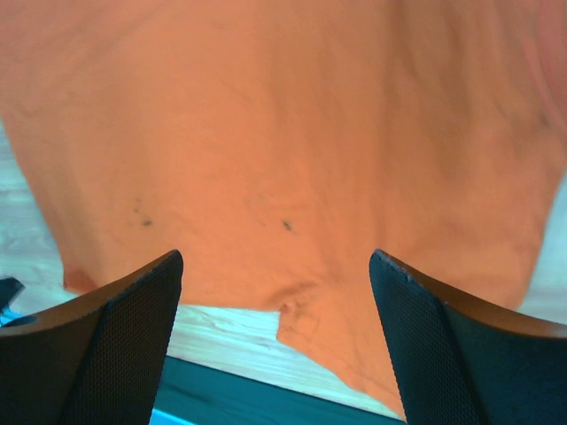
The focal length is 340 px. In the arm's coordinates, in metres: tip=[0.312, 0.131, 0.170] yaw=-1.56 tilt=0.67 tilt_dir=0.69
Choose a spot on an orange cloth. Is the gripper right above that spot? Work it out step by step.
Orange cloth: at (275, 139)
Spot straight below the gripper: (362, 176)
Gap right in the picture ≈ -0.077 m
Gap up in the picture ≈ 0.024 m
Picture right, in the arm's axes = (cos(yaw), sin(yaw)) = (cos(-1.56), sin(-1.56)) = (0.011, -1.000)
Picture up, in the arm's axes = (-sin(yaw), cos(yaw)) = (1.000, 0.011)
Move = gap right × picture right + gap up × picture up = -0.077 × (0.011, -1.000) + 0.024 × (1.000, 0.011) = (0.023, 0.077) m
New position = tip + move = (0.312, 0.131) + (0.023, 0.077) = (0.335, 0.208) m
Length of the move = √(0.023² + 0.077²) = 0.080 m
Lined up (within 0.02 m)? 0.080 ≥ 0.02, so no
